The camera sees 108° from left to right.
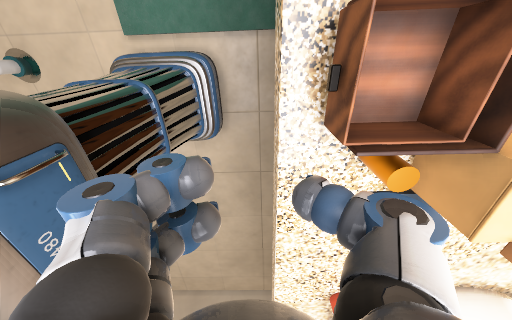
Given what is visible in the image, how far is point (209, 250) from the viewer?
6.073 ft

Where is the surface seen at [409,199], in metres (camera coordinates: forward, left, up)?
(0.078, -0.063, -0.016)

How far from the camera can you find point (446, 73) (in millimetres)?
206

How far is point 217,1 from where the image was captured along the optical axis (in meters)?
0.908

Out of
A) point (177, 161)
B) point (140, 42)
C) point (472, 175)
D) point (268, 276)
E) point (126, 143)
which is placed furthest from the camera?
point (268, 276)

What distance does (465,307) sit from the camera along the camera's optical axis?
417 millimetres

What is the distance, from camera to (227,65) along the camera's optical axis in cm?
106.5

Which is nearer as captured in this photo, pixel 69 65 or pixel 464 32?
pixel 464 32

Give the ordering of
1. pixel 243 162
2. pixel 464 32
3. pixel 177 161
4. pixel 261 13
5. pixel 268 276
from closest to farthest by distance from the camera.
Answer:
pixel 177 161
pixel 464 32
pixel 261 13
pixel 243 162
pixel 268 276

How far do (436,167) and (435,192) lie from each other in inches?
1.34

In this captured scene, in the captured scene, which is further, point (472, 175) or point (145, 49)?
point (145, 49)

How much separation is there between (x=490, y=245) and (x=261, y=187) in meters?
1.174

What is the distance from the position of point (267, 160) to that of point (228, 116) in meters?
0.412

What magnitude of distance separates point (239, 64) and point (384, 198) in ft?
3.737

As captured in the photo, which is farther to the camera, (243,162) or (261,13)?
(243,162)

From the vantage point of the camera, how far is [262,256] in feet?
6.185

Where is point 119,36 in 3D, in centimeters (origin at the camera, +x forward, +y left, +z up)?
(100.5, 73.0, 66.0)

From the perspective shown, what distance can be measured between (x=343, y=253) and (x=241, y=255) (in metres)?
1.694

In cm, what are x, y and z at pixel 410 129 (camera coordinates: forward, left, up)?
(22.2, -18.2, 3.6)

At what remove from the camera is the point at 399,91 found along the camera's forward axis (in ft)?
0.754

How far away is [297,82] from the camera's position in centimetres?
24.1

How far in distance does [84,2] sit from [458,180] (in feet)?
5.053

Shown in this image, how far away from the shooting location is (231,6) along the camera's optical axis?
0.916m
